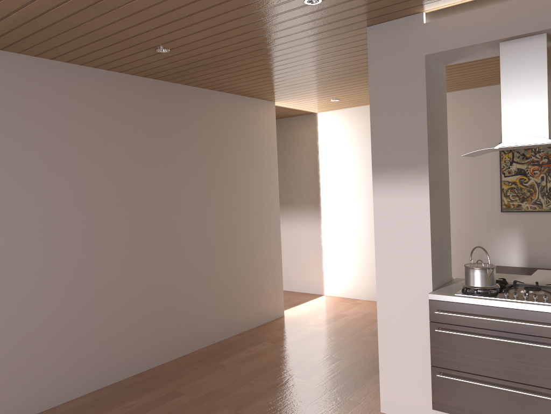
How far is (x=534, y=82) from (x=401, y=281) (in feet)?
4.80

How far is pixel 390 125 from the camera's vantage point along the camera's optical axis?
3.23 metres

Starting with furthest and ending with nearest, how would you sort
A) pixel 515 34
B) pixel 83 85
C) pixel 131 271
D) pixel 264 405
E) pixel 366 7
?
1. pixel 131 271
2. pixel 83 85
3. pixel 264 405
4. pixel 366 7
5. pixel 515 34

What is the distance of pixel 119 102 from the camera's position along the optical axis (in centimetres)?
421

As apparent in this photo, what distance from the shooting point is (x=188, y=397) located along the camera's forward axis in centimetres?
378

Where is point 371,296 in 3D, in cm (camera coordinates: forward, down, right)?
(666, 125, 133)

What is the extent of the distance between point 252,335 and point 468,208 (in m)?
2.99

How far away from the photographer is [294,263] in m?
7.44

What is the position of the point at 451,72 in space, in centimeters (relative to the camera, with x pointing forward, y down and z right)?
(478, -134, 177)

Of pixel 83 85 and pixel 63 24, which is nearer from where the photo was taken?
pixel 63 24

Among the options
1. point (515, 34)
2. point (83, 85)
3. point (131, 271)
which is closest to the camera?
point (515, 34)

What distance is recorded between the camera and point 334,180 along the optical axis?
6910 millimetres

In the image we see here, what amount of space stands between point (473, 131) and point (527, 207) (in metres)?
1.07

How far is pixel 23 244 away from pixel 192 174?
1.78 metres

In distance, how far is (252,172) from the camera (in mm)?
5615

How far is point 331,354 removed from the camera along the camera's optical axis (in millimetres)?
4591

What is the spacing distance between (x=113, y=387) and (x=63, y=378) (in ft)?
1.44

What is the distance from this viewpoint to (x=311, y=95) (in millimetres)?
5637

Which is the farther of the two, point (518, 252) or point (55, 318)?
point (518, 252)

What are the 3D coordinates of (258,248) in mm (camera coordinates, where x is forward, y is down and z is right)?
(5682, 497, -208)

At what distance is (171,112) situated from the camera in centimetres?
467

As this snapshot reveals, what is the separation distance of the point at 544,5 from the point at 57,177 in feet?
11.5
